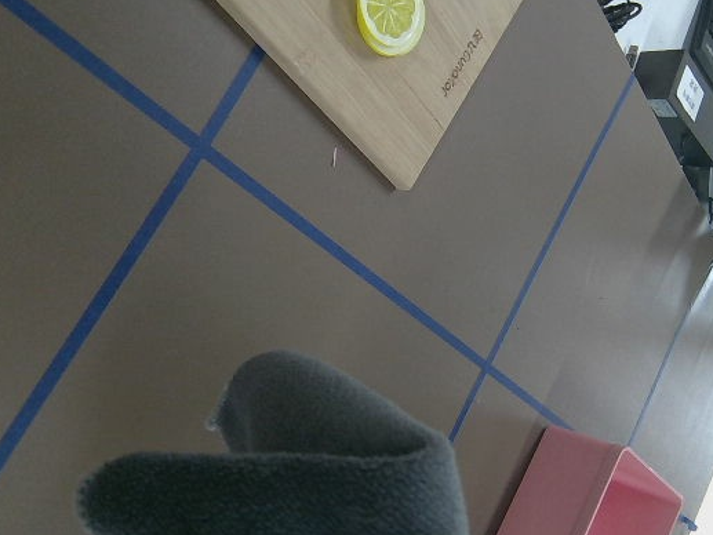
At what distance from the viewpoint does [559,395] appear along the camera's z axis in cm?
78.1

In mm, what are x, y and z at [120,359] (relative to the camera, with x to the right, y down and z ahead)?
(-154, 60, 428)

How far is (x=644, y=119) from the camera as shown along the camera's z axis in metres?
0.792

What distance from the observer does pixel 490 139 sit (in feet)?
2.020

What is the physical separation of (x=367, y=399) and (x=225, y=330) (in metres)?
0.305

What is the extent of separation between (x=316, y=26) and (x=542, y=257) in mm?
377

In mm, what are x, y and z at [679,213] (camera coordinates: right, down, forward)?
(461, -78, 896)

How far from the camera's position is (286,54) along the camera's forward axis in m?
0.448

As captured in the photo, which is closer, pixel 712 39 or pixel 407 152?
pixel 407 152

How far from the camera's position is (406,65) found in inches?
20.28

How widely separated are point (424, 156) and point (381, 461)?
1.403ft

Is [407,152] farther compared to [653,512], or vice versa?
[653,512]

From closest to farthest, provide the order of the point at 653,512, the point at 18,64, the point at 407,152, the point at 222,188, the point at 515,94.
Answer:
the point at 18,64 < the point at 222,188 < the point at 407,152 < the point at 515,94 < the point at 653,512

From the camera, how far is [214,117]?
43.9cm

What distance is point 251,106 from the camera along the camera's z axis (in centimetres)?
45.4

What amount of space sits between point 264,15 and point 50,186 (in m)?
0.174

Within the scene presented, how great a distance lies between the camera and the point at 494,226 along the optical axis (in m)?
0.645

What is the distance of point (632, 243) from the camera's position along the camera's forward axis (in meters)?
0.829

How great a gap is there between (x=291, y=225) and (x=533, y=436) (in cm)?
44.4

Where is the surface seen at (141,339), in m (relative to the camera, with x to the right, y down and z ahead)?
(-0.143, 0.048, 0.435)

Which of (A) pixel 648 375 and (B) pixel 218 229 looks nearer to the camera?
(B) pixel 218 229

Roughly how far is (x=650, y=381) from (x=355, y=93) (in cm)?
69.9

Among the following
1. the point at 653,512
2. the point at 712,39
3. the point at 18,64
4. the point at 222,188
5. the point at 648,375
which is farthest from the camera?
the point at 712,39
